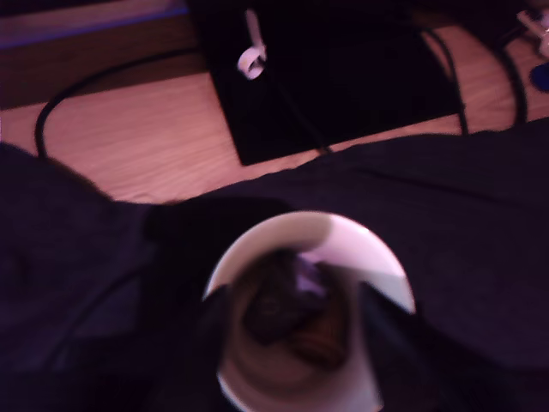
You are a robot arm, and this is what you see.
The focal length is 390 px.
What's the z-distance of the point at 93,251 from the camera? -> 21.3 cm
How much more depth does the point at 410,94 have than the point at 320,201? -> 6.1 cm
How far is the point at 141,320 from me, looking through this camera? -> 20.0 cm
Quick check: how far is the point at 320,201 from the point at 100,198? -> 12.9 cm
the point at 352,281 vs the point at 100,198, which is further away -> the point at 100,198
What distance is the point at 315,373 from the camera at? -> 17.6 cm
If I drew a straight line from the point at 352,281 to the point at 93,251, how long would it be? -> 14.0 cm
